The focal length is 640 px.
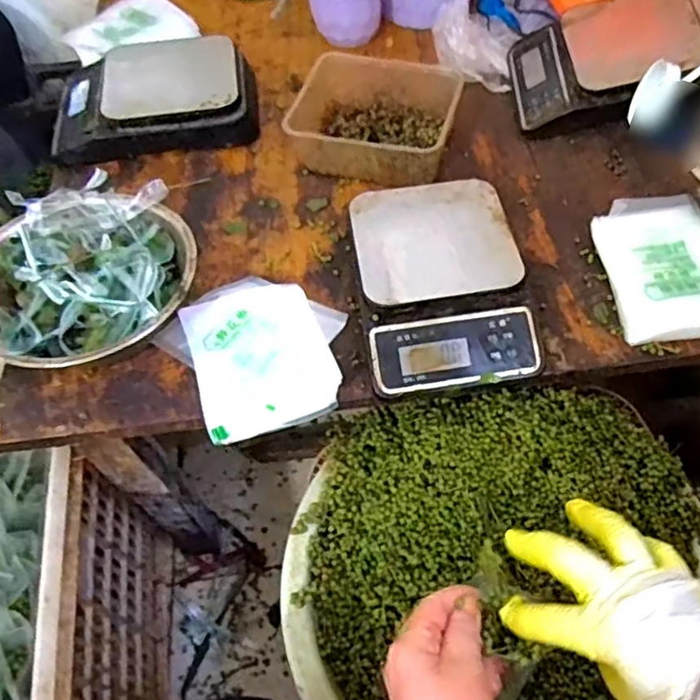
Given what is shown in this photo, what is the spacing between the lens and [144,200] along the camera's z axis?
25.04 inches

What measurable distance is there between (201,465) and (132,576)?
0.197m

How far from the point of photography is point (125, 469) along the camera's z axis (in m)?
0.689

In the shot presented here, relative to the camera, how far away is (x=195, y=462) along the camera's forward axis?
38.86 inches

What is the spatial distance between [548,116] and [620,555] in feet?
1.720

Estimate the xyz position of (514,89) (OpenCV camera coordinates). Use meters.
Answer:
(0.203, -0.317, 0.766)

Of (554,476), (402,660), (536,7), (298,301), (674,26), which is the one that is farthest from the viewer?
(536,7)

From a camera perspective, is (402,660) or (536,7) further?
(536,7)

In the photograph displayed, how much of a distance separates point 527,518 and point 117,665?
1.631ft

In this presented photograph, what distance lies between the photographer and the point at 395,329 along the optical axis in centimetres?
55.0

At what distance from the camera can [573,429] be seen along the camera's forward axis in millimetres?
569

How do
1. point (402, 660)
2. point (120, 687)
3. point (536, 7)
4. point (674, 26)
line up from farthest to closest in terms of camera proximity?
point (536, 7)
point (120, 687)
point (674, 26)
point (402, 660)

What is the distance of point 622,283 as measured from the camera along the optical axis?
22.53 inches

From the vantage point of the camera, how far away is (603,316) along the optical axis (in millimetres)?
573

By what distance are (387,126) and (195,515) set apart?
0.522 meters

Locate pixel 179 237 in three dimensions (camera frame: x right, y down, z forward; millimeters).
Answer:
(-151, -101, 613)

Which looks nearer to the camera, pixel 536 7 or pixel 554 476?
pixel 554 476

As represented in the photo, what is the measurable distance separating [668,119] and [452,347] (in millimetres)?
323

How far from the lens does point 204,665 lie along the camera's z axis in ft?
2.757

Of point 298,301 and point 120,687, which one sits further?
point 120,687

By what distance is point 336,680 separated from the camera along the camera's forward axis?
532 millimetres

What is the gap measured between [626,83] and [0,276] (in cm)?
63.5

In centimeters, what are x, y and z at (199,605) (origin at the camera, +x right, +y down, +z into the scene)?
(-19.5, 34.1, 87.2)
